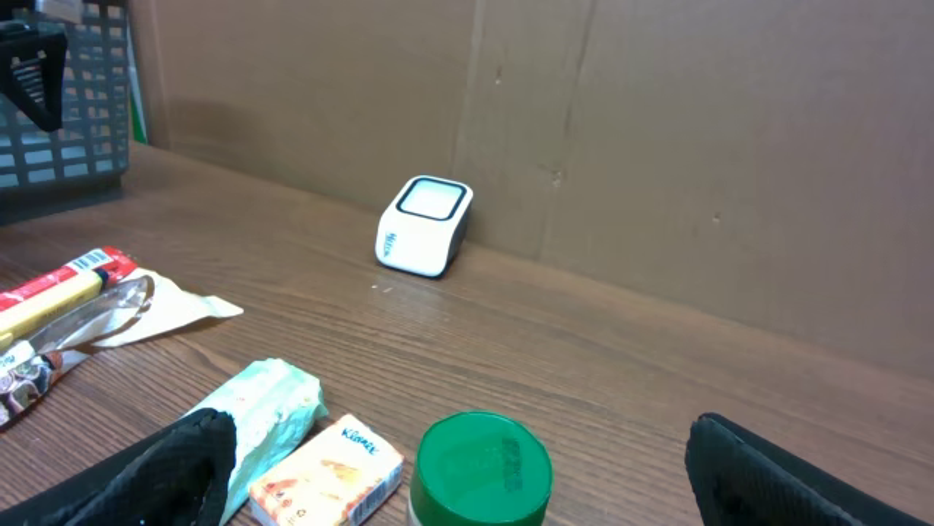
Question: Tell me if the tool tip is pointed at the jar with no more than 5 cm of miss.
Answer: No.

Question: How far must the end effector move forward until its tips are level with the jar (cm)? Roughly is fine. Tell me briefly.
Answer: Roughly 9 cm.

